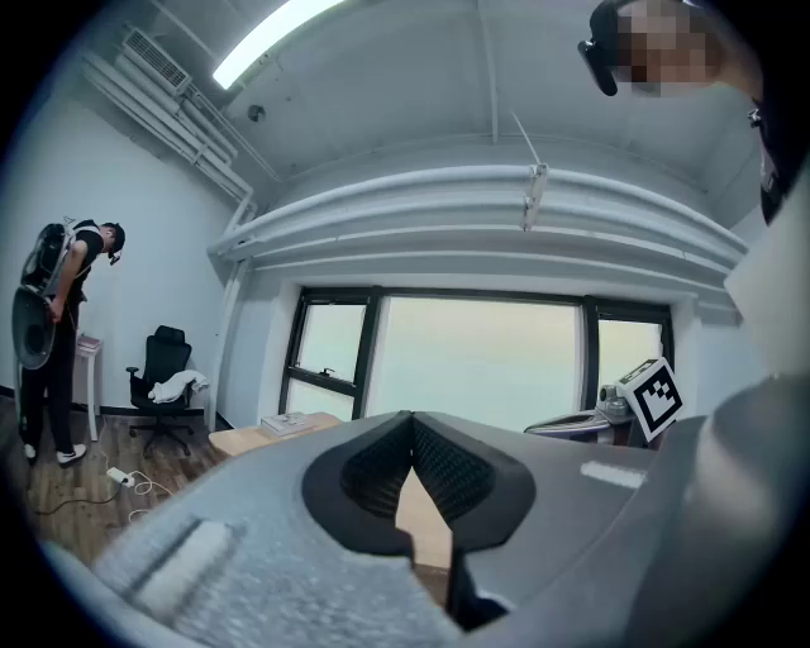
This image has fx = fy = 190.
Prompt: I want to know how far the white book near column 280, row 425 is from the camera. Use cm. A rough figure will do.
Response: 79 centimetres

